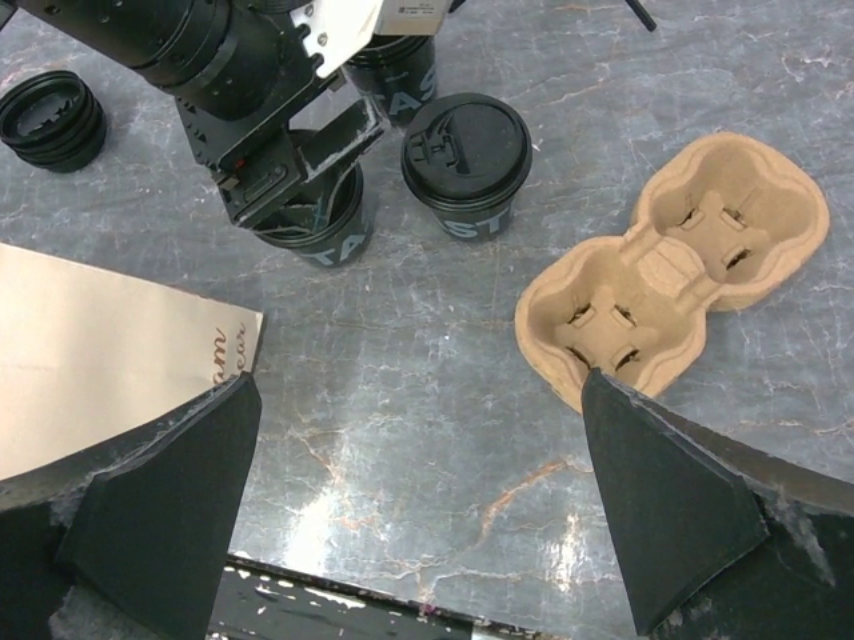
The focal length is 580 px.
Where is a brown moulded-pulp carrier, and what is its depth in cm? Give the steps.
Position in the image: (677, 260)
Opposite edges: (547, 381), (790, 162)
Apparent size = √((790 - 547)² + (381 - 162)²) = 327 px
Actual size ≈ 21.6 cm
Distance from the camera = focal length × actual size / apparent size = 580 × 21.6 / 327 = 38.3 cm
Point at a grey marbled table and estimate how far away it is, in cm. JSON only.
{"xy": [437, 402], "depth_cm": 44.4}
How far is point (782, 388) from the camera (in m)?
0.41
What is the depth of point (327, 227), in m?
0.39
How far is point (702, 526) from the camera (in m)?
0.09
